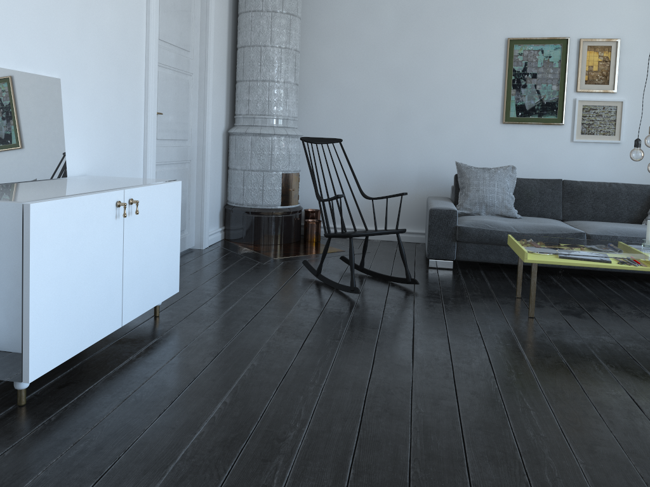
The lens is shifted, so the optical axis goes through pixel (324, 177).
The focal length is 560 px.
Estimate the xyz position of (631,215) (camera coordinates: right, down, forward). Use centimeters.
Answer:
(265, 33, 482)

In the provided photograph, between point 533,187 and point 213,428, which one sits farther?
point 533,187

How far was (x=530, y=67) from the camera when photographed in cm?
532

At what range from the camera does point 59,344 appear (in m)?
2.04

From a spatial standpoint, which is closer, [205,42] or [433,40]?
[205,42]

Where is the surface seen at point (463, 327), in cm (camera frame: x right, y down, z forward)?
(75, 82, 302)

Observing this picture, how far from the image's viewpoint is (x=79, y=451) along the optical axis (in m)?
1.71

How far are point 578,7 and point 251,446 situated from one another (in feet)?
16.3

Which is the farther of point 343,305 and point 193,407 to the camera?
point 343,305

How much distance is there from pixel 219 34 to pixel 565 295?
3548mm

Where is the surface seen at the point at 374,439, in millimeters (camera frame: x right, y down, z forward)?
(163, 867, 1847)

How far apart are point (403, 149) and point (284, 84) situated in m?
1.35

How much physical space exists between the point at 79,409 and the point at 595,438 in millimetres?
1792

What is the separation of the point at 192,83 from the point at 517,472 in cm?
377

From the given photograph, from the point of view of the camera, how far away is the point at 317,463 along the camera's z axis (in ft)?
5.56

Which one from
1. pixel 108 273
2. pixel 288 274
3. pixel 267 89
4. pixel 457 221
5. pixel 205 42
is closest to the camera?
pixel 108 273

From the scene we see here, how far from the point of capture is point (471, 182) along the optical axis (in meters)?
4.85

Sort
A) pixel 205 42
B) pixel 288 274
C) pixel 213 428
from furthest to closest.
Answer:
pixel 205 42 > pixel 288 274 > pixel 213 428

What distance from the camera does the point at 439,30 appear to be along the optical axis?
544 centimetres

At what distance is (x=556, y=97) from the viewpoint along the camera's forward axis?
5300 mm

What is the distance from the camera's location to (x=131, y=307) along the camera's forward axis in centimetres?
255

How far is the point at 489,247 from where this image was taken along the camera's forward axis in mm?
4355

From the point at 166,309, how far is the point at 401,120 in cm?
321
